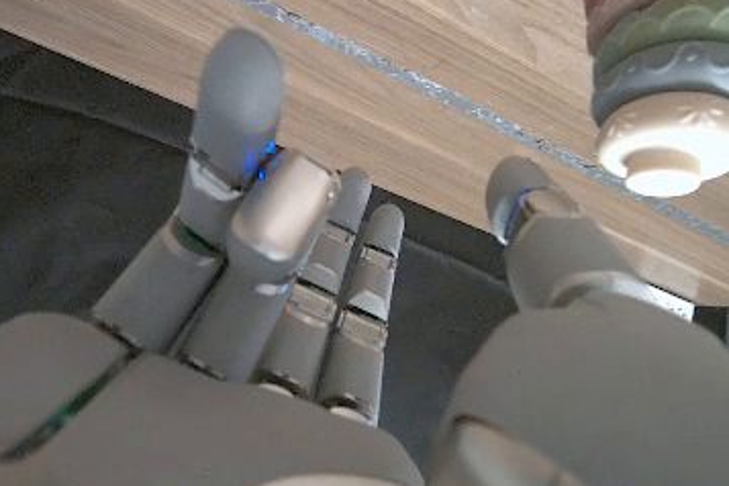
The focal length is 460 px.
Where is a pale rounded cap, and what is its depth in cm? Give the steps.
Position in the image: (678, 135)
Opposite edges: (676, 92), (676, 195)
Span in pixels = 195 - 92 = 103 px
Real span: about 3.8 cm
Depth = focal length * real span / span in pixels = 460 * 3.8 / 103 = 17.0 cm
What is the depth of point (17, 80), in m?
0.495
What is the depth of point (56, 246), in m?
0.505
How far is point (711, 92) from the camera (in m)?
0.166
